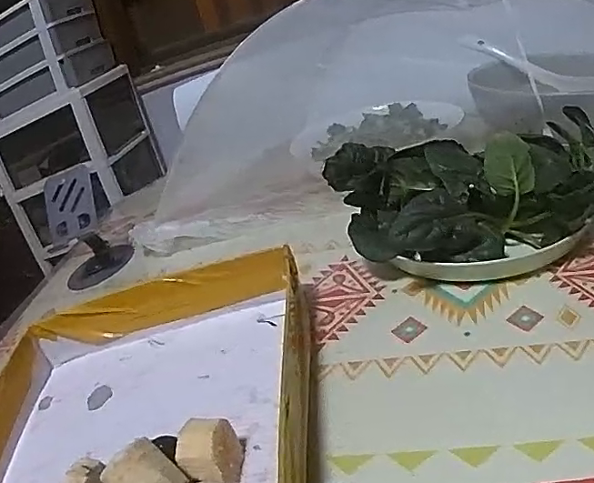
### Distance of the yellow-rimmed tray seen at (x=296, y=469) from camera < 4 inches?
nope

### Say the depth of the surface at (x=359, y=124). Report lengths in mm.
approx. 594 millimeters

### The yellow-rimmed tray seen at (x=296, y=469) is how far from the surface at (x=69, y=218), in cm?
approx. 41.5 centimeters

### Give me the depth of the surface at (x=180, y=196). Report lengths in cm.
approx. 56.7 centimeters

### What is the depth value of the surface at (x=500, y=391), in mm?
approx. 264 millimeters

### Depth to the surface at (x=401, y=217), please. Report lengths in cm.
approx. 34.1 centimeters

